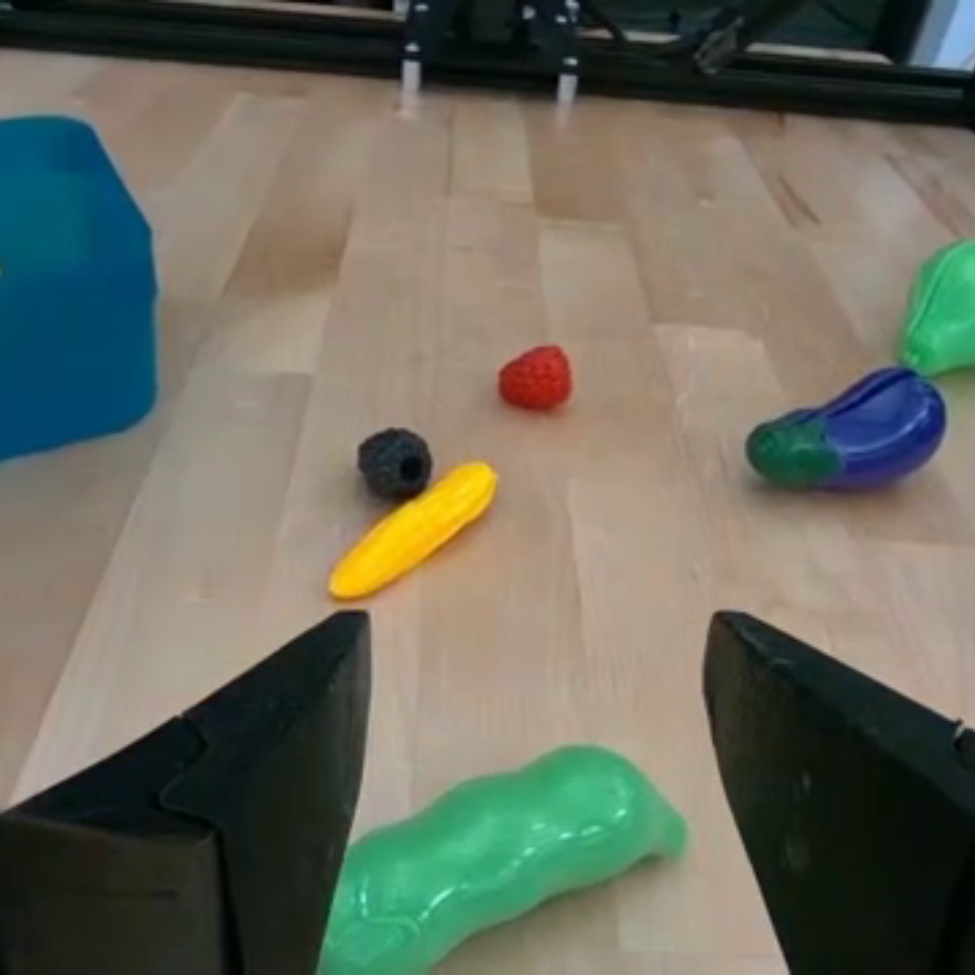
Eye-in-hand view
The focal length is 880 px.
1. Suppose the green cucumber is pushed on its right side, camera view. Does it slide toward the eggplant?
no
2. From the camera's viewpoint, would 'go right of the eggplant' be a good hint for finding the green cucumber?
no
